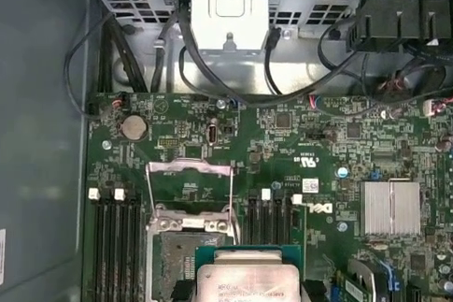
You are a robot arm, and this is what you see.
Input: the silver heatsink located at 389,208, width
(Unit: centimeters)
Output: Approximately 4.6 centimeters.
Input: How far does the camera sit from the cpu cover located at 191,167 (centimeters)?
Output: Approximately 30.4 centimeters.
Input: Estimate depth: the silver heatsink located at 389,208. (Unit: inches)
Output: Approximately 11.5 inches.
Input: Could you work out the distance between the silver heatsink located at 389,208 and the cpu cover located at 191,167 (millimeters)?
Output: Approximately 161 millimeters.
